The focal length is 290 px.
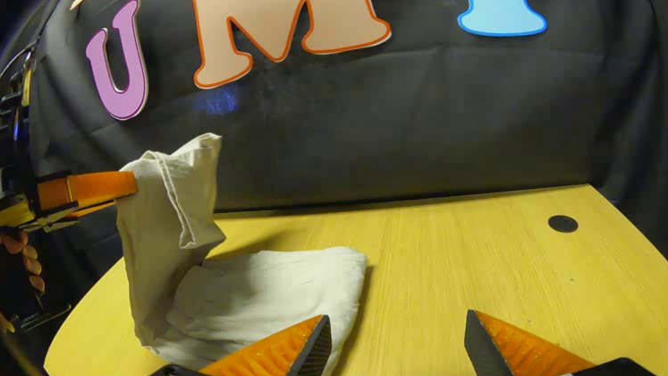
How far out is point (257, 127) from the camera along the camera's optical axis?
0.554 m

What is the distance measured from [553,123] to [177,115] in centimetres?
78.0

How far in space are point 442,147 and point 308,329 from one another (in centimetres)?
45.2

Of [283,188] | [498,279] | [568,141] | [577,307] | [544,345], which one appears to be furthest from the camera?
[283,188]

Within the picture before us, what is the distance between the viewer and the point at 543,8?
306 mm

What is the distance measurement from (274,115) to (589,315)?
628 millimetres

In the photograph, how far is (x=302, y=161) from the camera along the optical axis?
1.896ft

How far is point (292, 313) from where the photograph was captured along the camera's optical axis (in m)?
0.325

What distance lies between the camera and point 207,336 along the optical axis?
30.7 cm

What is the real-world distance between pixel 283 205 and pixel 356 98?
32.6cm

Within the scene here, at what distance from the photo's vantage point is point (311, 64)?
46.9 cm

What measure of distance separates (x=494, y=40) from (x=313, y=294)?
53.6cm

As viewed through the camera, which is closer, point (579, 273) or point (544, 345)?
point (544, 345)

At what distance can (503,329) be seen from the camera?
10.2cm

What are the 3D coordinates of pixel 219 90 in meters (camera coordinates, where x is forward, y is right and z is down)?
(0.515, -0.239, -0.218)

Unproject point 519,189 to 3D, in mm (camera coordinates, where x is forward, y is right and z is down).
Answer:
(505, 383, 0)

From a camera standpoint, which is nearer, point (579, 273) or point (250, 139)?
point (579, 273)

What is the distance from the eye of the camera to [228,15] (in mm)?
416

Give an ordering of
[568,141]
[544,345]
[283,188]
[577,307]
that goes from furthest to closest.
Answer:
1. [283,188]
2. [568,141]
3. [577,307]
4. [544,345]

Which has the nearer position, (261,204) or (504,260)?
(504,260)

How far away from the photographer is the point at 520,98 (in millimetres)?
404

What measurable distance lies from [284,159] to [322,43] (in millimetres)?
270

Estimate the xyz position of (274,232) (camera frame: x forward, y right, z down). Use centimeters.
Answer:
(61.2, -13.4, 10.7)
